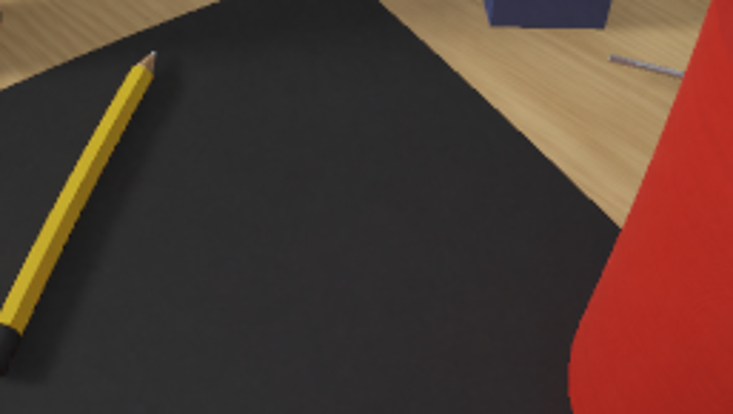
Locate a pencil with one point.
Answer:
[61, 224]

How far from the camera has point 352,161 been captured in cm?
23.9

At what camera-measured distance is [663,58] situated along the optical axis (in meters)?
0.27

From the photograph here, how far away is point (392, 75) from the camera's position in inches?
10.42

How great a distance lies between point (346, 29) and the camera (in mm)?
281

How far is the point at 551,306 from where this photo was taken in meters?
0.20

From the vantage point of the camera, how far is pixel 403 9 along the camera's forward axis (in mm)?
291

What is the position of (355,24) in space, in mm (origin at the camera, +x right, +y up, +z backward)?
(-5, 71, -284)

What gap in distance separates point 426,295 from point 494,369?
2.9 cm

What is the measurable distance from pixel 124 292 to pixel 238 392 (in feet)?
0.15

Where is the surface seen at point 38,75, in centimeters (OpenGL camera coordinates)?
(-12.7, 5.0, -26.7)

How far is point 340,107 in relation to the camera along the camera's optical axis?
0.25m

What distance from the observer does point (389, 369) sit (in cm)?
19.3
